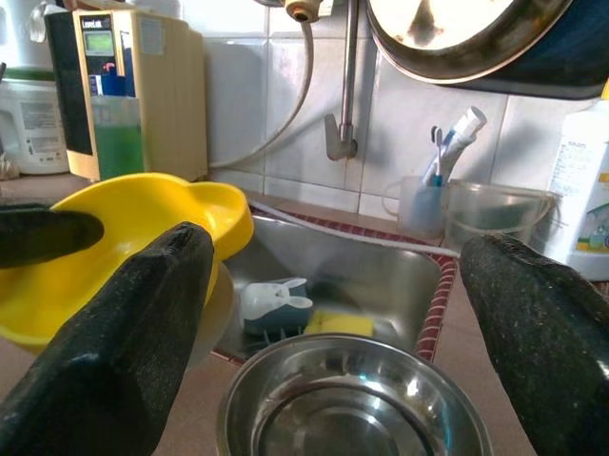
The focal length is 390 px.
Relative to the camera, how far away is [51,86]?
0.73 metres

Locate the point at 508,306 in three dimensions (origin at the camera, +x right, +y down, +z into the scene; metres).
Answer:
(0.042, 0.018, 0.079)

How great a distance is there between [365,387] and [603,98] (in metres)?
0.42

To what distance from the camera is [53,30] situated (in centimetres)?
63.5

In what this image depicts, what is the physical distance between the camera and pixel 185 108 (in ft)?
2.18

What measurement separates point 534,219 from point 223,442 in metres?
0.43

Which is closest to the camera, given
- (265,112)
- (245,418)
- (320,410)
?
(245,418)

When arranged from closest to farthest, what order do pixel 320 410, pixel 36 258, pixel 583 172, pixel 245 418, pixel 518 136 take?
pixel 36 258
pixel 245 418
pixel 320 410
pixel 583 172
pixel 518 136

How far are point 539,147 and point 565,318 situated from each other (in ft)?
1.80

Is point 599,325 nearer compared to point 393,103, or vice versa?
point 599,325

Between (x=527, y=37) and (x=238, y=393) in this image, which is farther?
(x=527, y=37)

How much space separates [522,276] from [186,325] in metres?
0.07

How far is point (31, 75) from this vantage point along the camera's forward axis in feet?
2.34

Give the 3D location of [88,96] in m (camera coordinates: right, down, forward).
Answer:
(-0.357, -0.206, 0.626)

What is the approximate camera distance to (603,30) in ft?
1.38

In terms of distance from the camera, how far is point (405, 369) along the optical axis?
260 mm

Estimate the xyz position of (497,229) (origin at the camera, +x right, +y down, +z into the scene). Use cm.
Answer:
(23.2, 1.0, 46.0)

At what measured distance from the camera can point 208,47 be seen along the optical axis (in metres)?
0.71

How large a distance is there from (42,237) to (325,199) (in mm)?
521

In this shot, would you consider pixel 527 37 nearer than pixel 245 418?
No

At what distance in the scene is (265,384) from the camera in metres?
0.25

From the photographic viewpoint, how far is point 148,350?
63 millimetres

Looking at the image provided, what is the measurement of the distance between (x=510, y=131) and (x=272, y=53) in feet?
1.32
